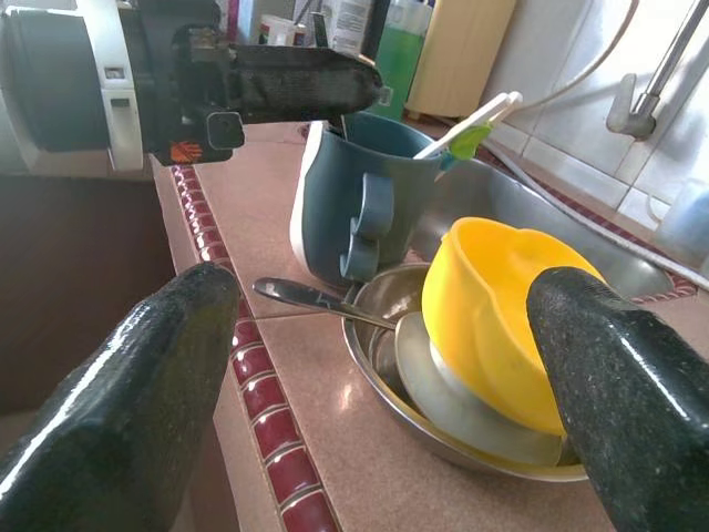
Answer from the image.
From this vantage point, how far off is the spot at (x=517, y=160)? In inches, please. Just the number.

28.8

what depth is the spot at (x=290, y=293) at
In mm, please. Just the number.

201

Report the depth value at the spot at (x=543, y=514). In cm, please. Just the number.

18.6

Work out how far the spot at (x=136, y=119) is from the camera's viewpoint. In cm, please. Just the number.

16.4

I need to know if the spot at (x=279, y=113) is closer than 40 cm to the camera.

Yes

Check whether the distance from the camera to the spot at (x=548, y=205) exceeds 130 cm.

No

